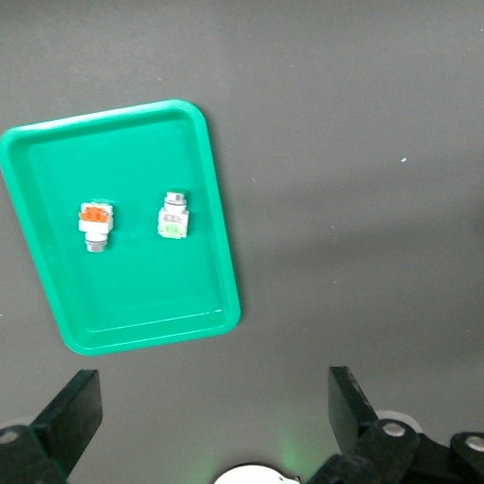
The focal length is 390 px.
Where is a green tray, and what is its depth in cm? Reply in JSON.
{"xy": [153, 289], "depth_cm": 58.3}
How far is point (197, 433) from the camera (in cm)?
67.3
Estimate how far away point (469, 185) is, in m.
0.552
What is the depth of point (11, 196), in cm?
50.2
